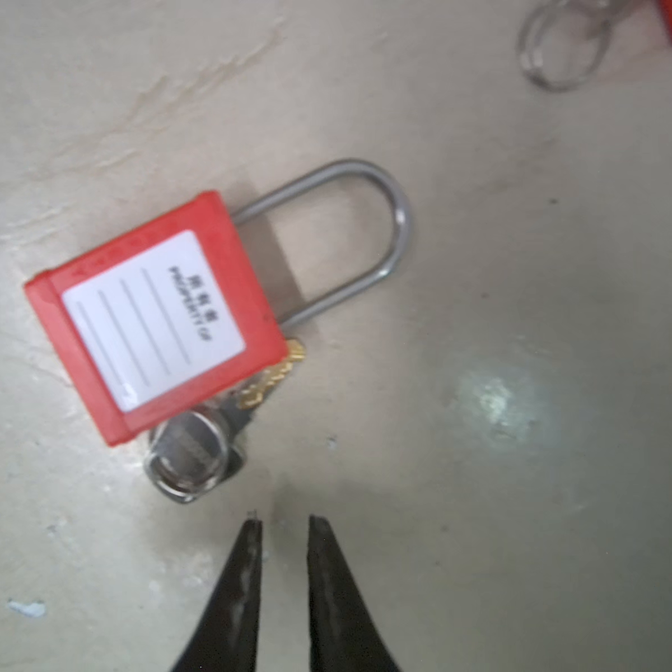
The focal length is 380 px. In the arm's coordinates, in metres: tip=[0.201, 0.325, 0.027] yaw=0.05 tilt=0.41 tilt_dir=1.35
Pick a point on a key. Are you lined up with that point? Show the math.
Key: pixel (187, 457)
Spot straight below the gripper: (276, 514)
Offset right in the picture ≈ -0.024 m
Offset up in the picture ≈ 0.017 m
Picture right, in the arm's axes = (cos(yaw), sin(yaw)) = (cos(0.05), sin(0.05)) = (0.999, 0.050)
Picture up, in the arm's axes = (-sin(yaw), cos(yaw)) = (-0.050, 0.999)
Move = offset right * picture right + offset up * picture up = -0.024 * (0.999, 0.050) + 0.017 * (-0.050, 0.999) = (-0.025, 0.016) m
Goal = tip + move = (0.201, 0.325) + (-0.025, 0.016) = (0.176, 0.341) m
Length of the move = sqrt((-0.025)^2 + 0.016^2) = 0.030 m
Lined up (within 0.02 m)? 0.030 >= 0.02, so no
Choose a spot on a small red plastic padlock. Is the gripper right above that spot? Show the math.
Small red plastic padlock: pixel (155, 317)
Spot straight below the gripper: (276, 514)
Offset right in the picture ≈ -0.027 m
Offset up in the picture ≈ 0.054 m
Picture right, in the arm's axes = (cos(yaw), sin(yaw)) = (cos(0.05), sin(0.05)) = (0.999, 0.050)
Picture up, in the arm's axes = (-sin(yaw), cos(yaw)) = (-0.050, 0.999)
Move = offset right * picture right + offset up * picture up = -0.027 * (0.999, 0.050) + 0.054 * (-0.050, 0.999) = (-0.030, 0.053) m
Goal = tip + move = (0.201, 0.325) + (-0.030, 0.053) = (0.171, 0.378) m
Length of the move = sqrt((-0.030)^2 + 0.053^2) = 0.061 m
Lined up (within 0.02 m)? 0.061 >= 0.02, so no
